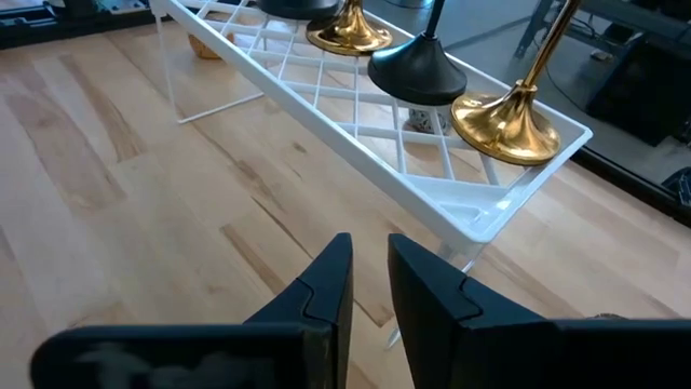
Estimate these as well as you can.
Q1. Does the gap between the lens and the surface at (665, 232) exceed 800 mm? Write 1 for yes and 0 for no.
A1. 0

Q2. Give me the direct distance from the surface at (61, 235) to the surface at (665, 232). (Unit: millimeters) Tell me briefly.
A2. Around 598 mm.

Q3. Camera distance of the surface at (650, 153)? (Unit: millimeters) Answer in a sentence.
A3. It's roughly 2170 mm from the lens.

Q4. What distance is the surface at (635, 124) from the camera at? (Unit: millimeters) Tell me briefly.
A4. Maybe 2269 mm.

